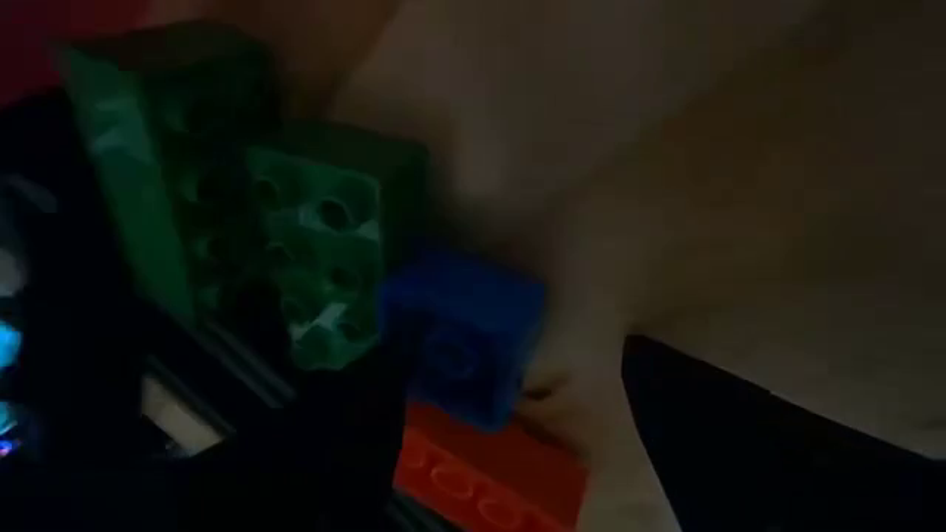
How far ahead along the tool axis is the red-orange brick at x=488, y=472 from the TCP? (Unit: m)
About 0.005 metres.
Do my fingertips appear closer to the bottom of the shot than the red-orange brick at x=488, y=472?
No.
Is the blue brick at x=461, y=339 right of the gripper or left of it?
Left, as far as I can tell.
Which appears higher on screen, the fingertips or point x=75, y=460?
In the picture, the fingertips appear higher than point x=75, y=460.
